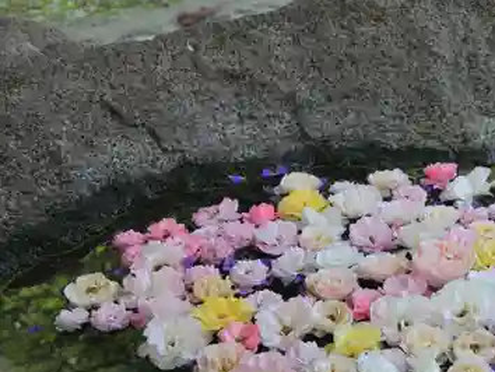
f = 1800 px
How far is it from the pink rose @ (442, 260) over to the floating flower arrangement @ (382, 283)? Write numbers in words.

seven centimetres

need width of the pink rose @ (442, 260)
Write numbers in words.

six centimetres

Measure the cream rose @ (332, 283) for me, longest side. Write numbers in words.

five centimetres

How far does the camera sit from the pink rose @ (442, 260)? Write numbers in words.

one hundred eighty-two centimetres

